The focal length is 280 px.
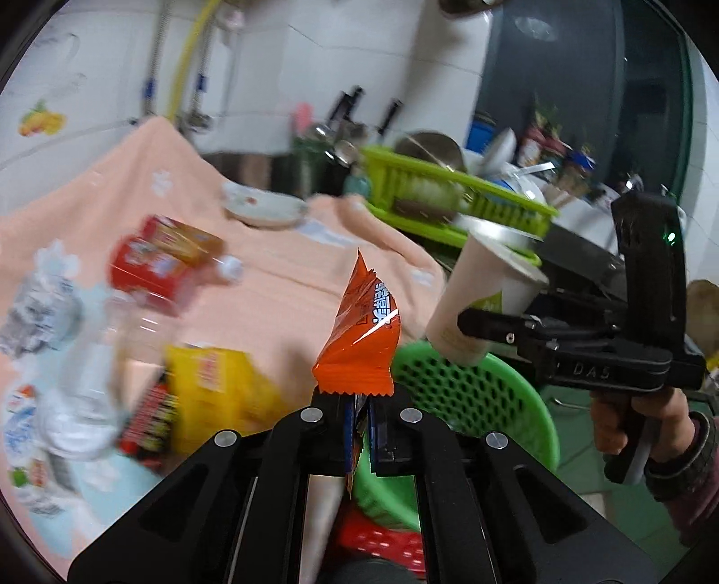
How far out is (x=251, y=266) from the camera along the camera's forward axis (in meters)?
0.37

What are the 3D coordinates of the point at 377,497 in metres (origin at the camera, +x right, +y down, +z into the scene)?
(0.014, 0.180, 0.191)

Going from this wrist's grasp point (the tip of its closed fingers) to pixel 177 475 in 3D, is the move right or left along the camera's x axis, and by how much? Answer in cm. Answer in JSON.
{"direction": "left", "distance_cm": 4.3}

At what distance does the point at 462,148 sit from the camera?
0.70 meters

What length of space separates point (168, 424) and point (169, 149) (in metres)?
0.47

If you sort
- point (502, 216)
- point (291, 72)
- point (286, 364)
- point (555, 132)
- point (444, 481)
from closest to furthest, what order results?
point (444, 481) < point (286, 364) < point (502, 216) < point (291, 72) < point (555, 132)

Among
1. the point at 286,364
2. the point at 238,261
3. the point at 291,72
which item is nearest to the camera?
the point at 286,364

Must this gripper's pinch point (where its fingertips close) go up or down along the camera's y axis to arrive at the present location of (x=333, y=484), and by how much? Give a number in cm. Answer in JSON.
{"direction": "down", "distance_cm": 11.7}

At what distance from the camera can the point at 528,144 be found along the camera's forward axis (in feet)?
2.19

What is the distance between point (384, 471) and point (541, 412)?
349 millimetres

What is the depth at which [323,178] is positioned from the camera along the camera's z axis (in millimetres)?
682

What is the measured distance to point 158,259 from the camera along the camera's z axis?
0.801 feet

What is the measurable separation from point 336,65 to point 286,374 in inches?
33.25

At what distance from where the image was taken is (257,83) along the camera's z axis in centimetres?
50.5

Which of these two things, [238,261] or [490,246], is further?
[238,261]

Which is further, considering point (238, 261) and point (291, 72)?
point (291, 72)

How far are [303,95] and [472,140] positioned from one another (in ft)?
1.66

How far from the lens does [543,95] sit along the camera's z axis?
1.909 ft

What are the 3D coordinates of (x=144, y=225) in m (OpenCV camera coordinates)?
(-0.312, -0.092, 0.300)

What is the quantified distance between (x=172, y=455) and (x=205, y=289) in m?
0.22

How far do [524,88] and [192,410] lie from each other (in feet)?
3.50

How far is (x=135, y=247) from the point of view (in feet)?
0.77

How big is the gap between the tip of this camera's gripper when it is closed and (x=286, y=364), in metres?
0.15

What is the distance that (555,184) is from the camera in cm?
63.5

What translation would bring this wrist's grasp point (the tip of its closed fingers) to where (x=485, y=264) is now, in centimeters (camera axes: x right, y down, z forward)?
(7.4, -5.0, 2.3)

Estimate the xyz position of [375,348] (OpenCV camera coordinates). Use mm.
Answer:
(4, 17, 79)

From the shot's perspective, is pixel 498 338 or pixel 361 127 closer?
pixel 498 338
